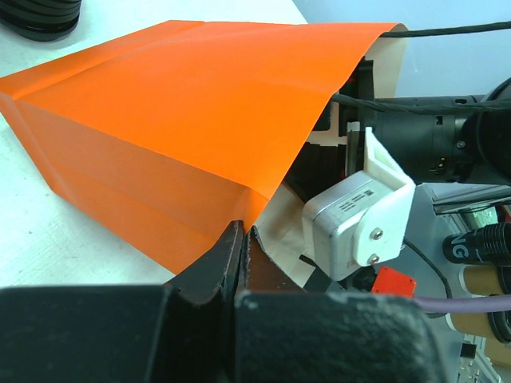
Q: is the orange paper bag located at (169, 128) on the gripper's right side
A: no
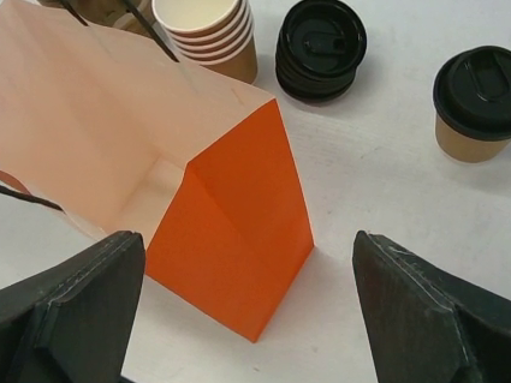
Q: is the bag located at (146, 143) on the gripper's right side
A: no
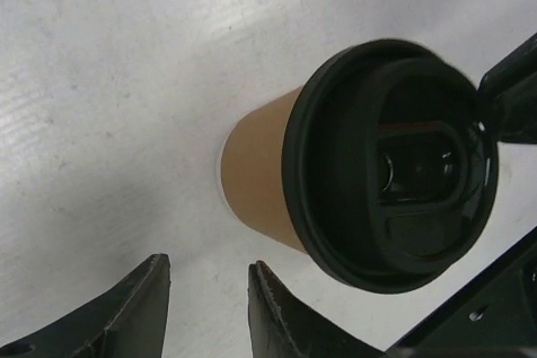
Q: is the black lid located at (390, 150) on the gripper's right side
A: yes
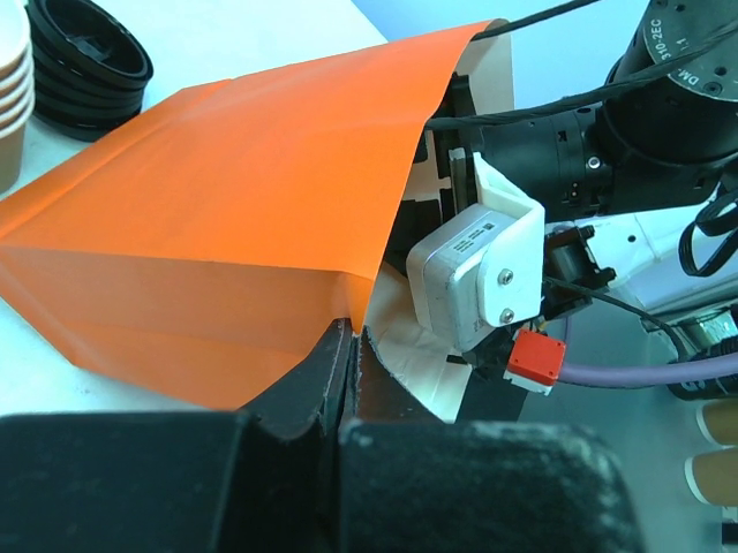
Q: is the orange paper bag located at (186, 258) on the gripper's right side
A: no
